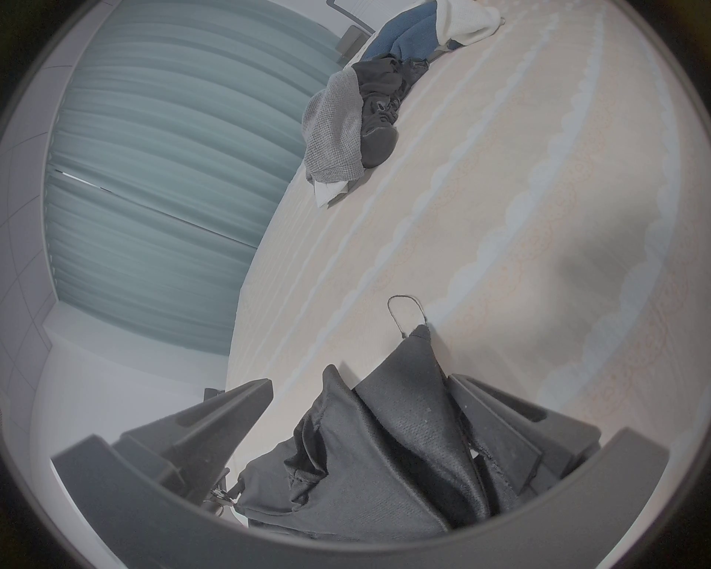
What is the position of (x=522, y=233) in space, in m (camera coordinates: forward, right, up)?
(0.085, 0.095, 0.029)

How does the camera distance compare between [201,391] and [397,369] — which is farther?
[201,391]

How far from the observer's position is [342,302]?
0.668ft

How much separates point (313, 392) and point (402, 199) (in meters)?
0.225

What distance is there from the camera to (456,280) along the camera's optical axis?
0.113 meters

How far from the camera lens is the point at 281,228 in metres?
0.651

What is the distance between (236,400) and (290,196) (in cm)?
91.3

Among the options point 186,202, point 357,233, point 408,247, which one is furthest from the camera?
point 186,202

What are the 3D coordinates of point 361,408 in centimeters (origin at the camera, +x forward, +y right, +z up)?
(12.2, 0.4, -8.7)

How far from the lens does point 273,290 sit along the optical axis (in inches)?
17.97

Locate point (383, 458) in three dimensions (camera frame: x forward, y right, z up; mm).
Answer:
(87, 17, -100)

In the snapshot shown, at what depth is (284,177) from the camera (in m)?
1.227

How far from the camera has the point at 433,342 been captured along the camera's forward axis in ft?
0.370

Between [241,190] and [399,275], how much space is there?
4.928ft

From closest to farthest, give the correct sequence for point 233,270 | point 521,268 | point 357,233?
point 521,268, point 357,233, point 233,270

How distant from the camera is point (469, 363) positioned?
0.091 metres

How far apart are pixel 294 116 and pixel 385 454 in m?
1.597

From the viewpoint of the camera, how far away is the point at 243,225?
1.333 m

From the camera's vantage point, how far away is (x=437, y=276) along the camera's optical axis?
0.125m

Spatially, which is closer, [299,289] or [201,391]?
[299,289]

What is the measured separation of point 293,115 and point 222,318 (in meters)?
2.026

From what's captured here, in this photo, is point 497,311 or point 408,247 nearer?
point 497,311

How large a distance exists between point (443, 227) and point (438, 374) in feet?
0.329
